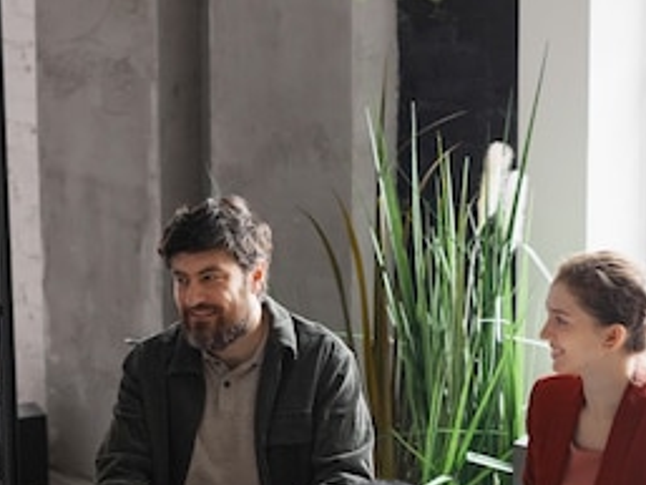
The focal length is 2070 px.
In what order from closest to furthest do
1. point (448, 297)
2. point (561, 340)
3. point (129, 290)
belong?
point (561, 340) → point (448, 297) → point (129, 290)

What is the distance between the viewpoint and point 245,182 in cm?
520

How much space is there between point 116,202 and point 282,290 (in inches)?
22.0

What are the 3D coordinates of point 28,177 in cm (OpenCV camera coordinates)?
(-81, -18, 570)

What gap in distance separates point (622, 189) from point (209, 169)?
106cm

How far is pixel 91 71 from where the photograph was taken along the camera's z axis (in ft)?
17.8

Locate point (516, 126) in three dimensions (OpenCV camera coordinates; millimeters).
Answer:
(447, -267, 4812)

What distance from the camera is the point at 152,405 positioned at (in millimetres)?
3863

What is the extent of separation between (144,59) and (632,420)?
7.09 feet

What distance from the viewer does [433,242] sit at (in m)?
4.55

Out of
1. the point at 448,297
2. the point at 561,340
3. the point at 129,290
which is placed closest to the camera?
the point at 561,340

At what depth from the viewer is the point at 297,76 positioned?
5029 mm

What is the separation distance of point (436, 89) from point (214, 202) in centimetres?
121

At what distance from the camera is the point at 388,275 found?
4.83 meters

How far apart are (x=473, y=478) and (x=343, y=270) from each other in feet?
2.15

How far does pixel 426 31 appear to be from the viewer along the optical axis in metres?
4.88

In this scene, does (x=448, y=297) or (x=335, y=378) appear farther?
(x=448, y=297)

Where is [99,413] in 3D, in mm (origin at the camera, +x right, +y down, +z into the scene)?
(-611, 467, 5640)

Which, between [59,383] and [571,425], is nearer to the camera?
[571,425]

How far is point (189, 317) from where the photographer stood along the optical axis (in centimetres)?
380

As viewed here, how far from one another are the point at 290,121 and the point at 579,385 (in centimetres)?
160

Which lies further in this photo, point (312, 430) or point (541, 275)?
point (541, 275)

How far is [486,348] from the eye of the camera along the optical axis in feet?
15.2
